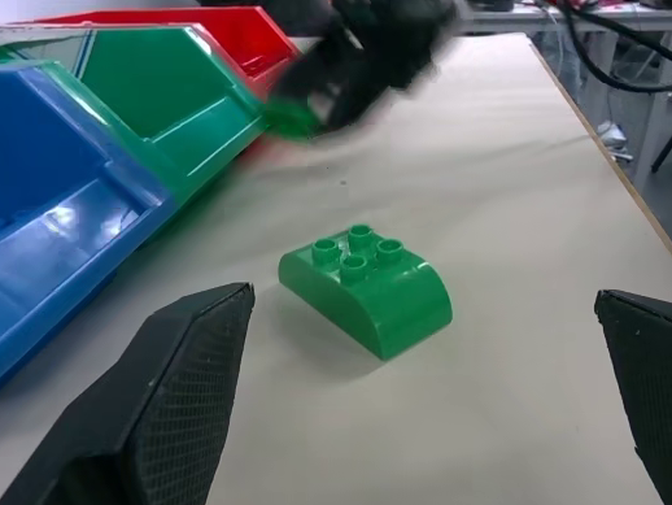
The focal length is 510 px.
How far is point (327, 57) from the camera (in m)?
0.27
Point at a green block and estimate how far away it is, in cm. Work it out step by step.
Location: (378, 290)
Edge pixels: (338, 325), (402, 242)
Apparent span = √((402 - 338)² + (325 - 242)²) = 105 px
Actual span ≈ 3.6 cm
Distance = focal length · actual span / apparent span = 510 · 3.6 / 105 = 17.5 cm
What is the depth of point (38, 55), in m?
0.28
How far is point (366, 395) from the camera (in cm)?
15.3
